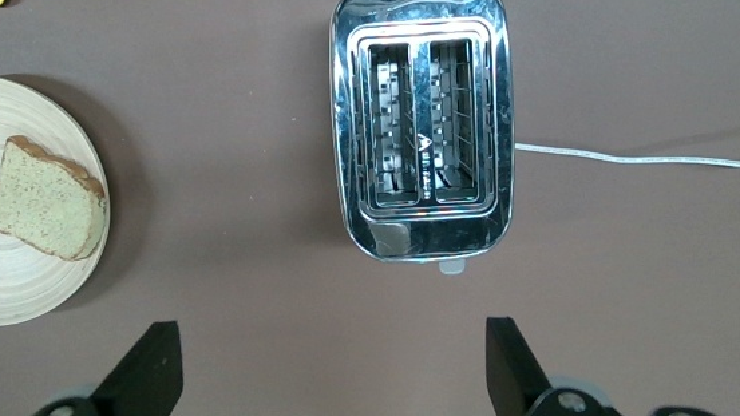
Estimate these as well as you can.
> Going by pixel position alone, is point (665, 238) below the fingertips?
No
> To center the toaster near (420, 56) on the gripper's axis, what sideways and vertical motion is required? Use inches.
Right: 2.3 inches; up: 3.8 inches
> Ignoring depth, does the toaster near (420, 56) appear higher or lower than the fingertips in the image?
Higher
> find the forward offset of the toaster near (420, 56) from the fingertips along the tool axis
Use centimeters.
28.5 centimeters
